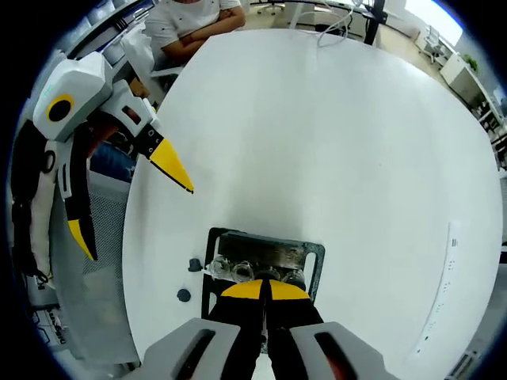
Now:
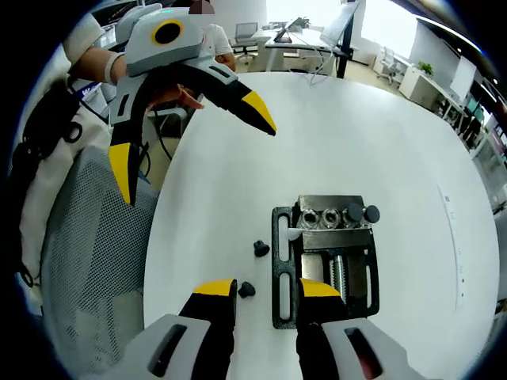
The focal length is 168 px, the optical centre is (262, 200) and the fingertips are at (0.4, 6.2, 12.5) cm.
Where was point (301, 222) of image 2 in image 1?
[211, 266]
